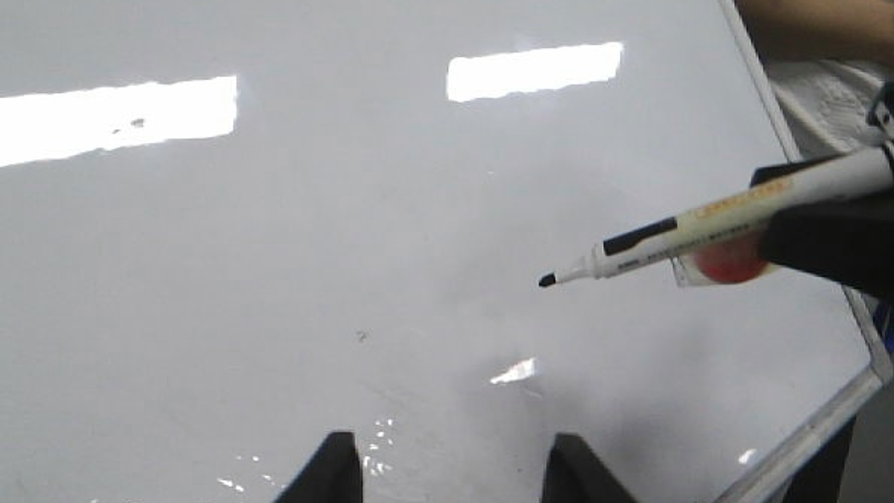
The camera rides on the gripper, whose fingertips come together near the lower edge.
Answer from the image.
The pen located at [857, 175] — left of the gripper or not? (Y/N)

N

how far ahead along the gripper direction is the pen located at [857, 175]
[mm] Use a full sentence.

The along-axis distance from the fingertips to the pen located at [857, 175] works out to 153 mm.

